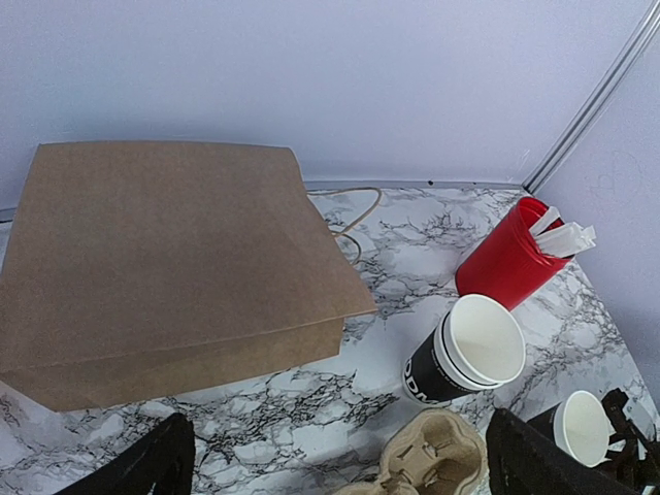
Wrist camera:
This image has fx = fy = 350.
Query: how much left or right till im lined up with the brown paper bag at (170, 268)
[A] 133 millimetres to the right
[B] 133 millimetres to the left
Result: [B]
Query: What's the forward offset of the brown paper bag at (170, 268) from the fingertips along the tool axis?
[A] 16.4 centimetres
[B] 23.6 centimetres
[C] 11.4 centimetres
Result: [A]
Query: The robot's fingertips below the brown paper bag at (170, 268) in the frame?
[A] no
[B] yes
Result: [B]
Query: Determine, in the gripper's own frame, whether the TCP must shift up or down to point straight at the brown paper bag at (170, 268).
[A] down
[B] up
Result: [A]
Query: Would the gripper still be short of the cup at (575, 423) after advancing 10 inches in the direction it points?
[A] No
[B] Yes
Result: [A]
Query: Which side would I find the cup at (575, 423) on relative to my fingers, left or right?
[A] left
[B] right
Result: [B]
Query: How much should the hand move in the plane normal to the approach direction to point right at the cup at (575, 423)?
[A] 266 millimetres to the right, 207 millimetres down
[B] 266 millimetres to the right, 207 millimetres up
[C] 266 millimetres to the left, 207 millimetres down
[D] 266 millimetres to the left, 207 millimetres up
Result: [A]
